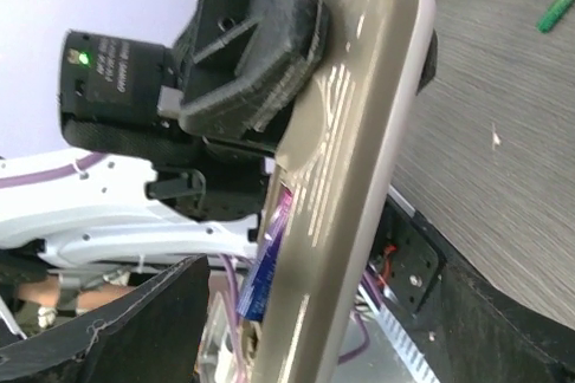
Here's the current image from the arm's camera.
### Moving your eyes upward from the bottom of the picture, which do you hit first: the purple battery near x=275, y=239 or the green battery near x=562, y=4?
The purple battery

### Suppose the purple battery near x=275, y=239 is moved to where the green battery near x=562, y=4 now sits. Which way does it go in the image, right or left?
Right

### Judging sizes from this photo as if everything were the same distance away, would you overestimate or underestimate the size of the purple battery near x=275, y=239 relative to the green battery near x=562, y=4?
Overestimate

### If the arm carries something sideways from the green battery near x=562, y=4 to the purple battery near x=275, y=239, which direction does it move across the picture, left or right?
Left

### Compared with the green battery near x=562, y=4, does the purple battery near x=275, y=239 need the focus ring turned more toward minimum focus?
Yes

